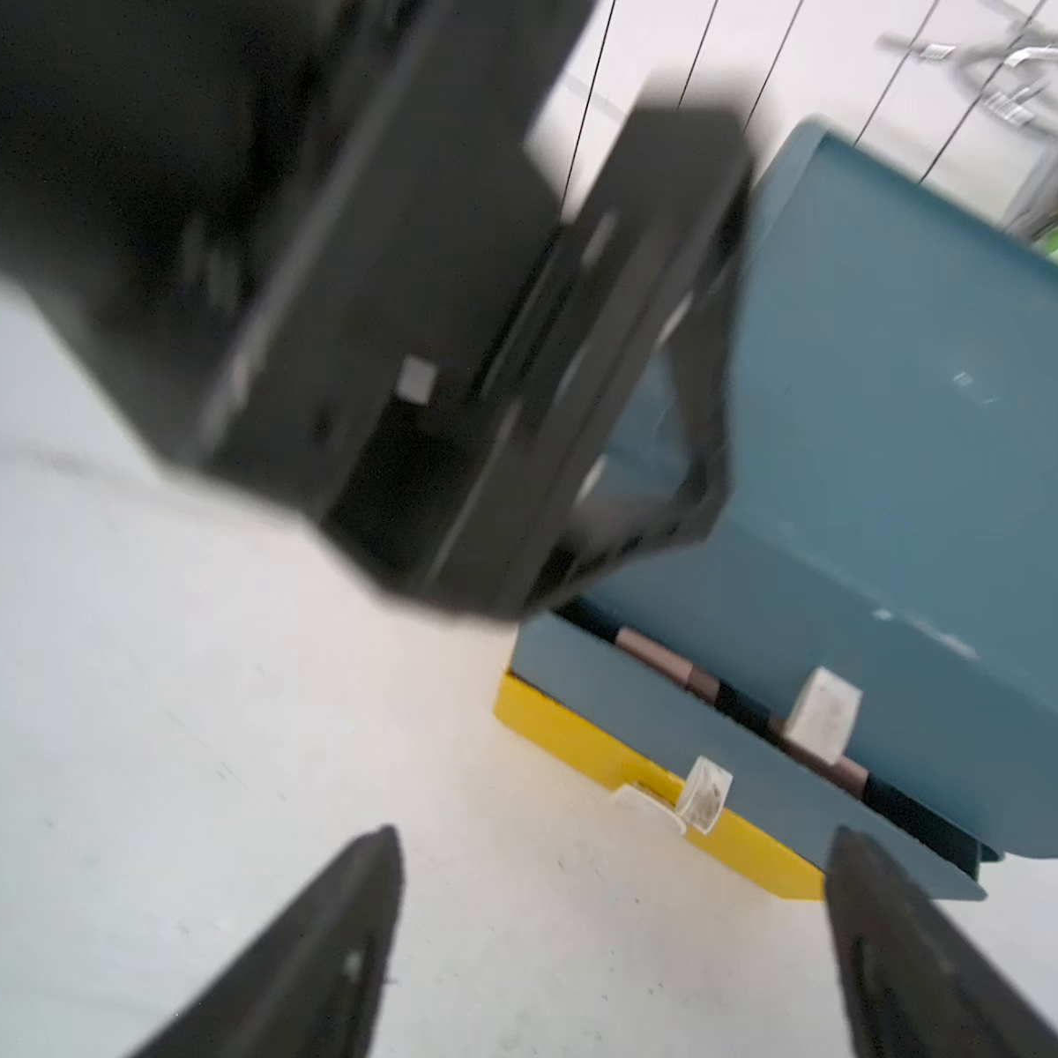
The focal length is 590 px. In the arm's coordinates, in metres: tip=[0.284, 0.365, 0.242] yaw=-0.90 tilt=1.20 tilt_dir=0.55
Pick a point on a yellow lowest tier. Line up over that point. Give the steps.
Yellow lowest tier: at (598, 737)
Spot straight below the gripper: (464, 1001)
Gap right in the picture ≈ 0.038 m
Gap up in the picture ≈ 0.088 m
Picture right, in the arm's axes = (cos(yaw), sin(yaw)) = (cos(-0.90), sin(-0.90)) = (0.622, -0.783)
Picture up, in the arm's axes = (-sin(yaw), cos(yaw)) = (0.783, 0.622)
Move = gap right * picture right + gap up * picture up = 0.038 * (0.622, -0.783) + 0.088 * (0.783, 0.622) = (0.093, 0.025) m
Target = tip + move = (0.284, 0.365) + (0.093, 0.025) = (0.377, 0.390) m
Distance to move = sqrt(0.093^2 + 0.025^2) = 0.096 m
Lined up already (within 0.02 m)? 0.096 >= 0.02, so no
